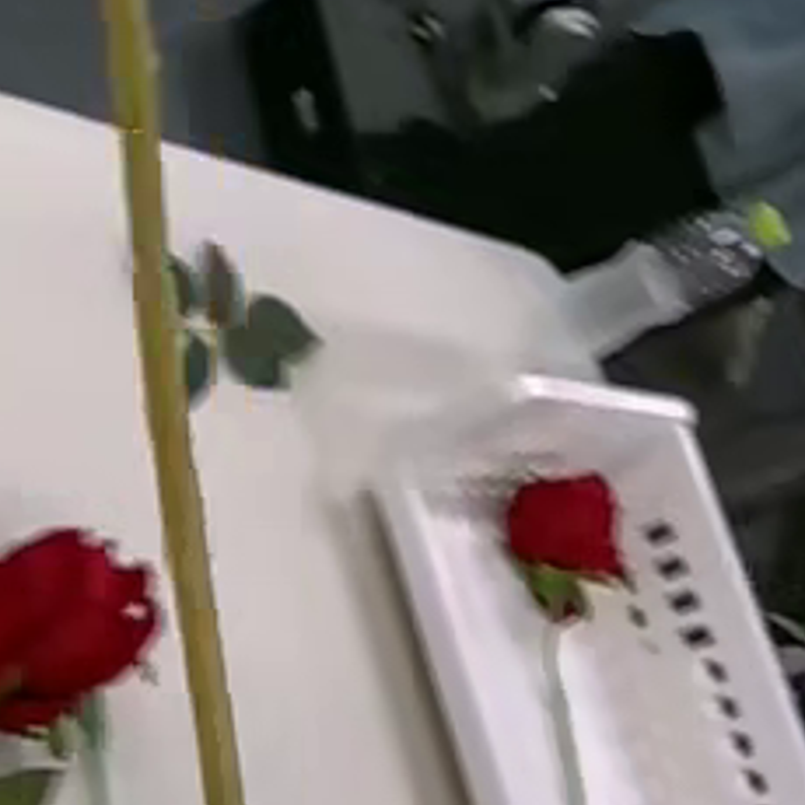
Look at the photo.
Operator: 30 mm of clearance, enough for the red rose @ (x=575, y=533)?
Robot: No.
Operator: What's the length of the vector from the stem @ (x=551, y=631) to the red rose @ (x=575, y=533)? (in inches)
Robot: 3.1 in.
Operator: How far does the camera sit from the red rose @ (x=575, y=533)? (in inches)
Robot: 34.8 in.
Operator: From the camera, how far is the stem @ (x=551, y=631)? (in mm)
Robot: 917 mm.
